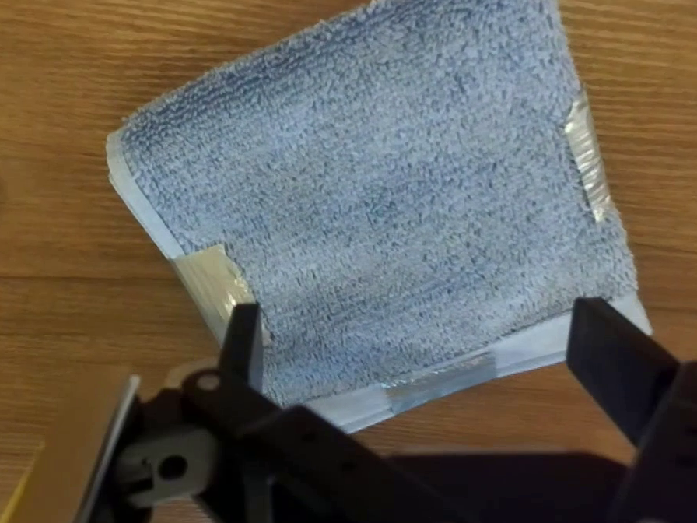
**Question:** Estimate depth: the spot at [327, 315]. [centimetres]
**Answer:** 24.5 centimetres

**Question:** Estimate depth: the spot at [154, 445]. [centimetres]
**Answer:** 10.9 centimetres

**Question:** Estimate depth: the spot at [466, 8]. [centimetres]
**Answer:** 19.3 centimetres

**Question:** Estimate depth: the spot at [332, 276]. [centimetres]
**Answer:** 23.9 centimetres

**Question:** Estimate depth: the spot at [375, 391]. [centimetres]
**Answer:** 26.1 centimetres

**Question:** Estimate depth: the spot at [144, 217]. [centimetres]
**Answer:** 22.9 centimetres

